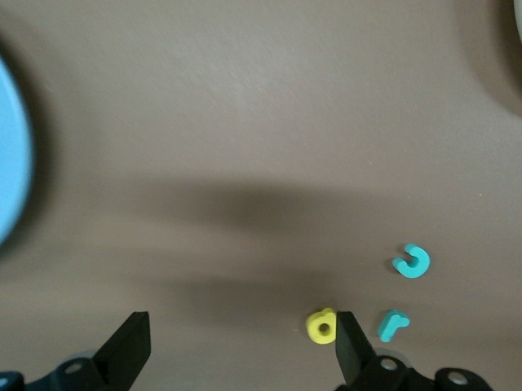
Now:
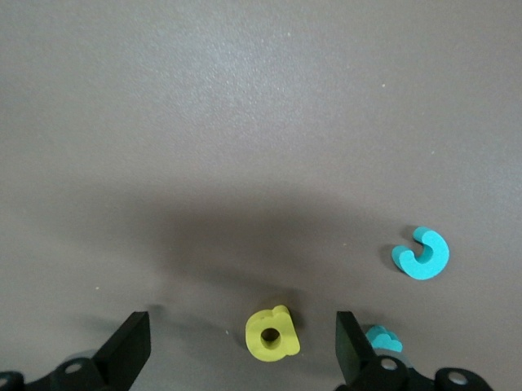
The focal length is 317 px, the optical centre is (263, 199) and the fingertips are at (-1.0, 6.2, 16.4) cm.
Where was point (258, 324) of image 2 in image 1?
[315, 321]
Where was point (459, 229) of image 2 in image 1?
[435, 241]
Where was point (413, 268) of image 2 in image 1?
[407, 271]
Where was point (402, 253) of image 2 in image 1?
[399, 263]
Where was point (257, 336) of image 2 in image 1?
[315, 329]
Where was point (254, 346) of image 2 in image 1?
[314, 336]
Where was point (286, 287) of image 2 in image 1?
[329, 295]
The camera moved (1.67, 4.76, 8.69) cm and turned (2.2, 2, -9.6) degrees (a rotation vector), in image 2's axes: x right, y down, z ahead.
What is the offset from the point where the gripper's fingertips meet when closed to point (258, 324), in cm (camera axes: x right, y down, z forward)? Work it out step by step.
Same point in image 1: (315, 321)
Lens distortion: small
Corrected for the turn = (315, 321) rotated by (-2.2, -2, 9.6) degrees = (282, 341)
Disparity in x = 282 - 258 = 24 px
Pixels from centre = 282 - 263 = 19 px
Depth = (focal length * move right - pixels from centre * move ahead) / disparity = (317 * 1.67 - 19 * 8.69) / 24 = (529.39 - 165.11) / 24 = 364.28 / 24 = 15.2 cm
Right of the camera = (x - centre x) * depth / focal length = (258 - 263) * 15.2 / 317 = -0.2 cm
Down from the camera = (y - centre y) * depth / focal length = (324 - 199) * 15.2 / 317 = 6.0 cm
From the fingertips = (right, down, depth) - fingertips = (-0.2, 6.0, 15.2) - (-1.0, 6.2, 16.4) = (0.8, -0.2, -1.2) cm
Would closing now pinch that exact spot? yes
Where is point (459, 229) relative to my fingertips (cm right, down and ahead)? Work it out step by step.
Same point in image 1: (435, 241)
Lens distortion: small
Corrected for the turn = (435, 241) rotated by (-2.2, -2, 9.6) degrees = (412, 280)
Disparity in y = 280 - 229 = 51 px
Pixels from centre = 280 - 199 = 81 px
Depth = (focal length * move down - pixels from centre * move ahead) / disparity = (317 * 4.76 - 81 * 8.69) / 51 = (1508.92 - 703.89) / 51 = 805.03 / 51 = 15.8 cm
Right of the camera = (x - centre x) * depth / focal length = (459 - 263) * 15.8 / 317 = 9.8 cm
Down from the camera = (y - centre y) * depth / focal length = (229 - 199) * 15.8 / 317 = 1.5 cm
From the fingertips = (right, down, depth) - fingertips = (9.8, 1.5, 15.8) - (-1.0, 6.2, 16.4) = (10.8, -4.7, -0.6) cm
Would closing now pinch that exact spot? no
